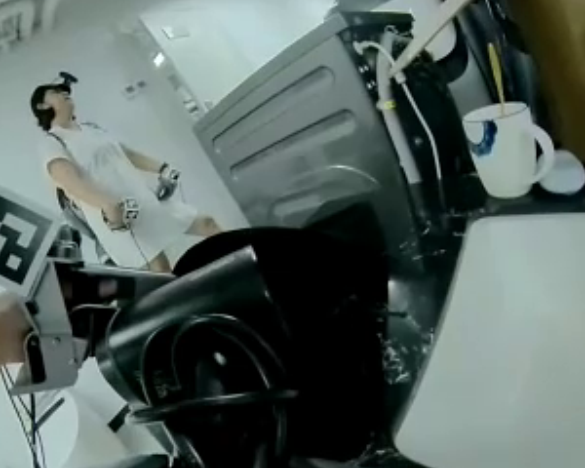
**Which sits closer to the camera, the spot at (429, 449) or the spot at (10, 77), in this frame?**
The spot at (429, 449)

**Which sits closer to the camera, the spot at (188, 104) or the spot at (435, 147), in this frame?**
The spot at (435, 147)

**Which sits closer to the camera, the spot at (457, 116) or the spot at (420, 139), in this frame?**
The spot at (420, 139)

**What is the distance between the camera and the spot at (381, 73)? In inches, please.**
22.2 inches

